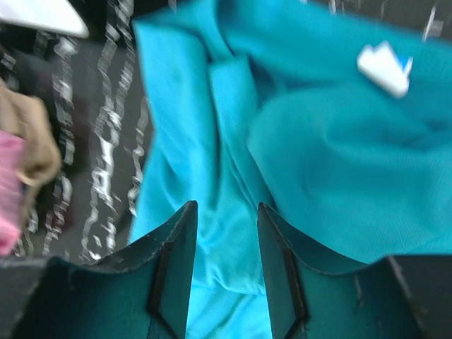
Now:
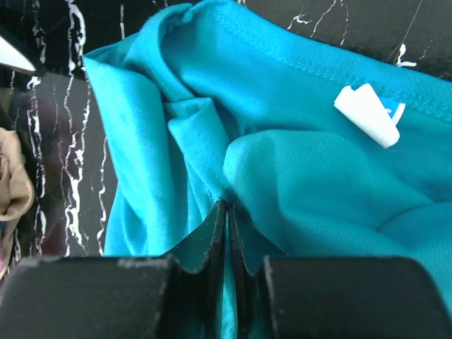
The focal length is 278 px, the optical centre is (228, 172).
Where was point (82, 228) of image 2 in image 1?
[113, 190]
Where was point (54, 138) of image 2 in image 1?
[85, 102]
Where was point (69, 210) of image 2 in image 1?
[98, 173]
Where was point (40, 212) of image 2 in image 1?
[61, 177]
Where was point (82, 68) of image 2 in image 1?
[123, 33]
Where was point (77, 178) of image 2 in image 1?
[109, 140]
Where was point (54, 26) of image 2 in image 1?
out of view
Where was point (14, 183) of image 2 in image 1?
[38, 149]
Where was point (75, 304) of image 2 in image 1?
on the gripper
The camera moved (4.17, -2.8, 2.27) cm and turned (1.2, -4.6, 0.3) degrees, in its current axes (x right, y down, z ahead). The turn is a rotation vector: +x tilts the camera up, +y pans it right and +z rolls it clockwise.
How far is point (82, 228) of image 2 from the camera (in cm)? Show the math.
Match in image 1: (113, 190)
Lens distortion: small
Corrected for the turn = (113, 190) rotated by (-1.2, 4.6, -0.3) degrees = (138, 196)
Parallax in x = 138 - 82 = 56 px
Pixels from centre = 138 - 228 = -90 px
Depth = (focal length * move right - pixels from centre * move ahead) / parallax = (278 * 4.17 - (-90) * 2.27) / 56 = (1159.26 - (-204.3)) / 56 = 1363.56 / 56 = 24.3 cm
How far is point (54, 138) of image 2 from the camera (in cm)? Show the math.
Match in image 1: (85, 102)
Lens distortion: small
Corrected for the turn = (85, 102) rotated by (-1.2, 4.6, -0.3) degrees = (112, 111)
Parallax in x = 112 - 54 = 58 px
Pixels from centre = 112 - 228 = -116 px
Depth = (focal length * move right - pixels from centre * move ahead) / parallax = (278 * 4.17 - (-116) * 2.27) / 58 = (1159.26 - (-263.32)) / 58 = 1422.58 / 58 = 24.5 cm
